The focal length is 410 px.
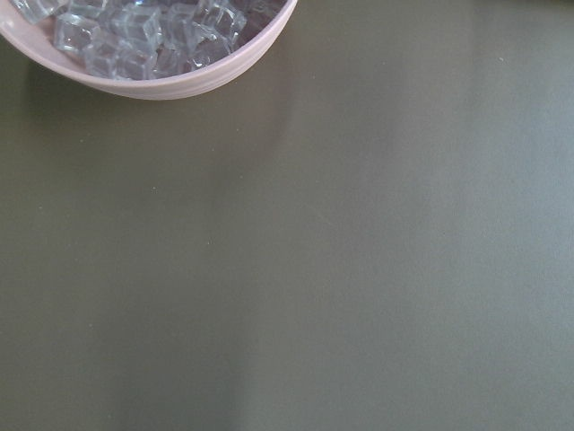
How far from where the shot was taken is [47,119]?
0.311m

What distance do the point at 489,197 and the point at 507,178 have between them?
20 millimetres

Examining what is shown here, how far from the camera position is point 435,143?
316 millimetres

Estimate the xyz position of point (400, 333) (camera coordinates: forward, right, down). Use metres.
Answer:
(0.302, 0.082, 0.087)

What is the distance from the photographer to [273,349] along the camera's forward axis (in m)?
0.299

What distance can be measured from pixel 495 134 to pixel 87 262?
1.051 feet

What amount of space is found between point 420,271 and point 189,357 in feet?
0.588

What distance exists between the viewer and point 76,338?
0.976 ft

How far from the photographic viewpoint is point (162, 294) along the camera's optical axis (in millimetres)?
302

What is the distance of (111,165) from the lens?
1.015 ft

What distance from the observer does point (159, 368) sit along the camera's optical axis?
0.974ft

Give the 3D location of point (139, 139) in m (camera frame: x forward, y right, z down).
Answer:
(0.311, -0.112, -0.056)

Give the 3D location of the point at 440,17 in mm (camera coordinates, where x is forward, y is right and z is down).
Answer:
(325, 120, -154)

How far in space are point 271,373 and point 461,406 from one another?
13.9 centimetres

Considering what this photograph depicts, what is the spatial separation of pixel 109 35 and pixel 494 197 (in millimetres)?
292

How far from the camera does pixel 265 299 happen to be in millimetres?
303

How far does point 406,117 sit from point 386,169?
44mm

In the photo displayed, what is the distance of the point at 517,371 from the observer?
0.301m
